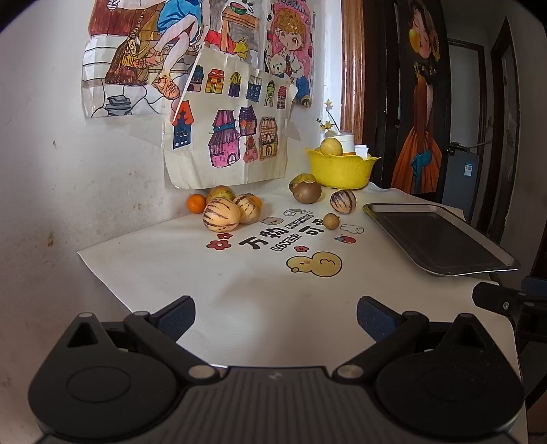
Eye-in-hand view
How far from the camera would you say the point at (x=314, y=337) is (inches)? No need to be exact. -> ~7 inches.
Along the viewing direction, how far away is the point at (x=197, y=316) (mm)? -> ~193 millimeters.
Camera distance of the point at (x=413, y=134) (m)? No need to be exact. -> ~1.01 meters.
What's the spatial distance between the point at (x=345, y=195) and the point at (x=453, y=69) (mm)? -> ~2527 millimeters.
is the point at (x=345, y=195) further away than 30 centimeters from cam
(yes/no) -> Yes.
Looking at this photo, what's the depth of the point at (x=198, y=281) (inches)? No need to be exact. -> ~9 inches.
